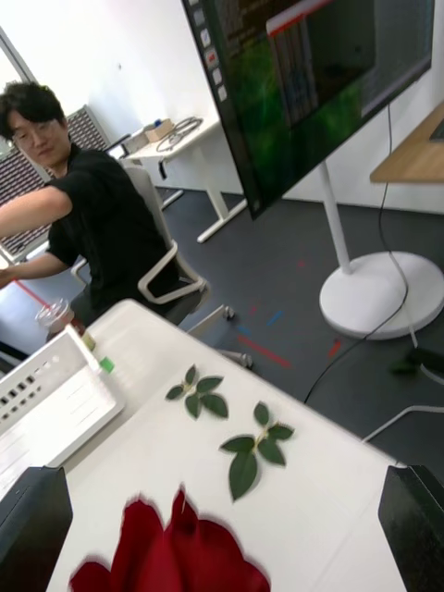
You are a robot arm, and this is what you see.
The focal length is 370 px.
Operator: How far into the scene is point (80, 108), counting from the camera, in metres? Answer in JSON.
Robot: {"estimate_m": 4.05}
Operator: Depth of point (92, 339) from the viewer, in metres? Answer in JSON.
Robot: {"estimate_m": 1.02}
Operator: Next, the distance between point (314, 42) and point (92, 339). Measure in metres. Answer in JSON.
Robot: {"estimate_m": 1.03}
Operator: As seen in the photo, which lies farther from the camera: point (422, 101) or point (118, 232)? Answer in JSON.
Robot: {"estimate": "point (422, 101)"}
